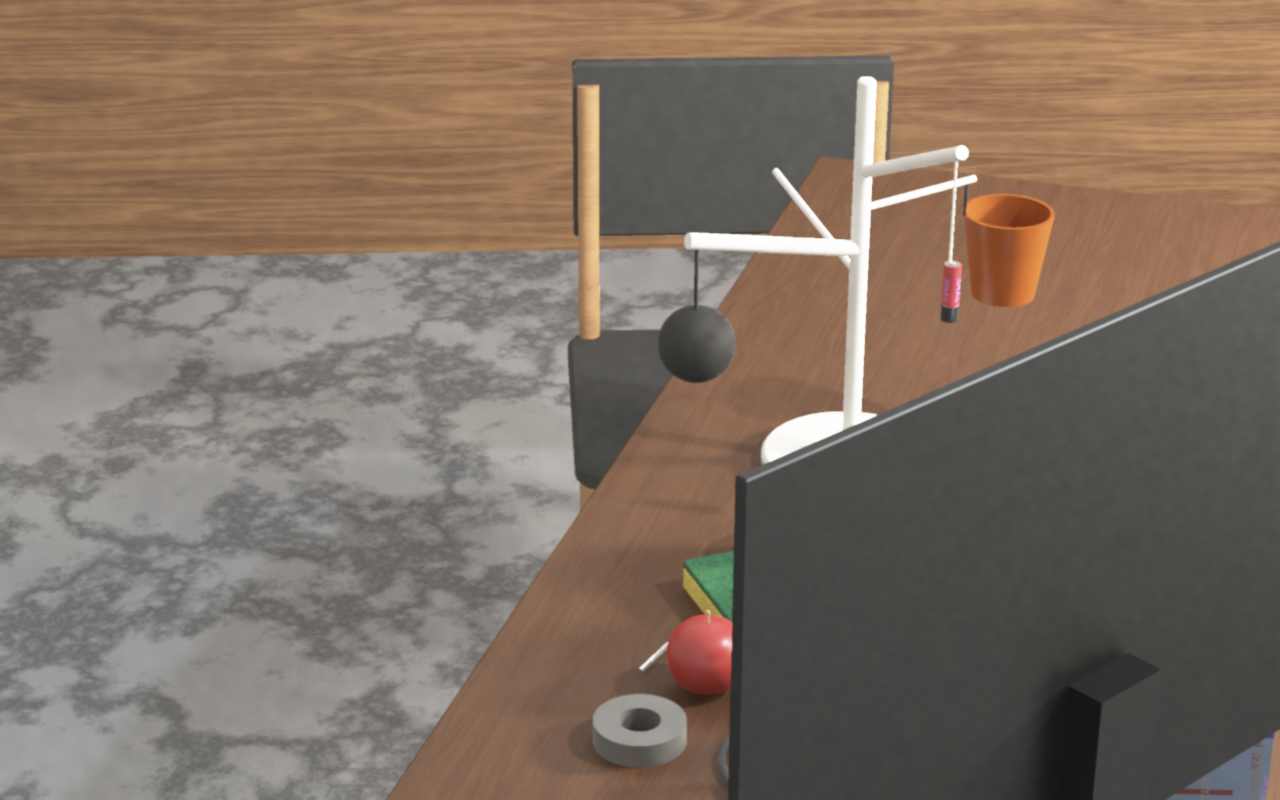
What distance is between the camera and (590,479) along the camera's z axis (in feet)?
10.88

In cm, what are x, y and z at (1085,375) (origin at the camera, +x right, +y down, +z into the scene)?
(24.5, -1.4, 147.9)

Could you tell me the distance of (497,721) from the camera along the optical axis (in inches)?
80.38

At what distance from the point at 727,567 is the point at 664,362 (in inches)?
7.65

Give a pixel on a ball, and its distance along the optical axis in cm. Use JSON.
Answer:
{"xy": [696, 343], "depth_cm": 225.7}

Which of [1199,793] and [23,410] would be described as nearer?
[1199,793]

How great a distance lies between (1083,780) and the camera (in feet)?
5.21

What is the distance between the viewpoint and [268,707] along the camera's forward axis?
366.8 cm

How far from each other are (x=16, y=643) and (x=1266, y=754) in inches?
91.99

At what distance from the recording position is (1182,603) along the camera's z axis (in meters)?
1.63

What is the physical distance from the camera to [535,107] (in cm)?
494.3

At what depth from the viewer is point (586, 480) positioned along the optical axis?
10.897 feet

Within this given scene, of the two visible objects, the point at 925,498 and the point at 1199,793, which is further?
the point at 1199,793

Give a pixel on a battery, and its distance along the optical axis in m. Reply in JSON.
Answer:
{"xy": [950, 291], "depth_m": 2.189}

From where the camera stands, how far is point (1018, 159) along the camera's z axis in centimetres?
503.8

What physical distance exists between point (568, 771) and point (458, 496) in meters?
2.24

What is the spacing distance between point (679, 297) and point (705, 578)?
2720 millimetres

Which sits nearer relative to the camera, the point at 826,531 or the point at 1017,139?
the point at 826,531

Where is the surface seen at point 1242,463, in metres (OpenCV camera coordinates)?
(0.365, 0.038, 1.625)
